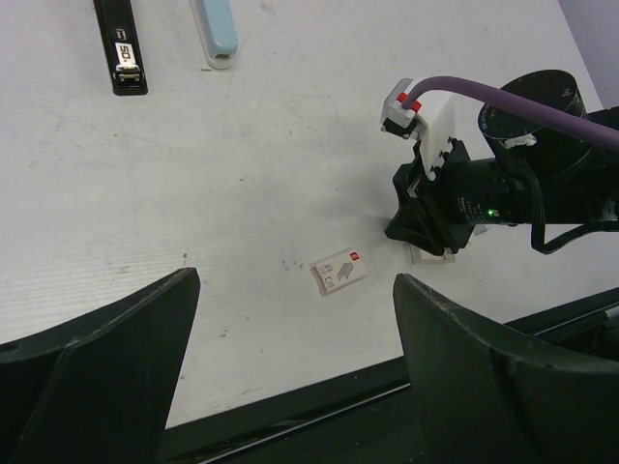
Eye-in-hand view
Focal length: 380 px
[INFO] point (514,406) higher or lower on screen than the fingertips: lower
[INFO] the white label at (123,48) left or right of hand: left
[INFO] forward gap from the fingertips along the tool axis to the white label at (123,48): 11 in
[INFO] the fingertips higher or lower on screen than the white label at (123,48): lower
